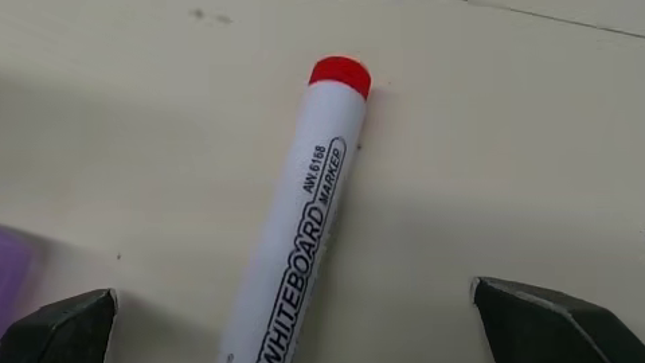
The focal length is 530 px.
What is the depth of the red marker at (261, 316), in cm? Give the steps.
Real size ≈ 1.3 cm
Edges: (234, 307), (300, 329)
Size in the image = √((300 − 234)² + (329 − 307)²) = 70 px
Depth = focal length × real size / size in the image = 530 × 1.3 / 70 = 9.8 cm
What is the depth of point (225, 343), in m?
0.097
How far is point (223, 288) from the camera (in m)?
0.109
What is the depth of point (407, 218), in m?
0.115
